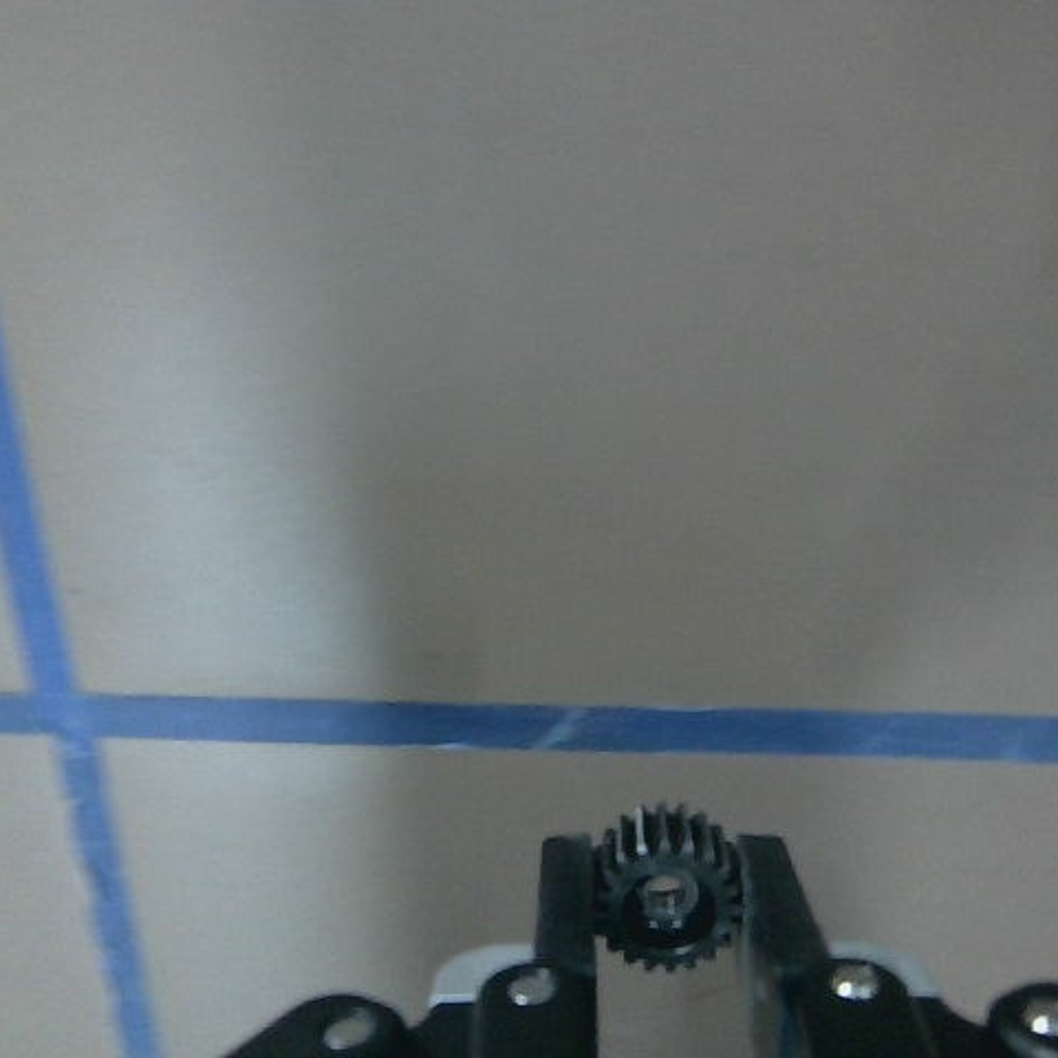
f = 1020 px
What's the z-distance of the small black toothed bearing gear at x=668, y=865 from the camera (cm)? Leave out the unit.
14.4
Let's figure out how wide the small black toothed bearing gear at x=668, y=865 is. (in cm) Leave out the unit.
2.0
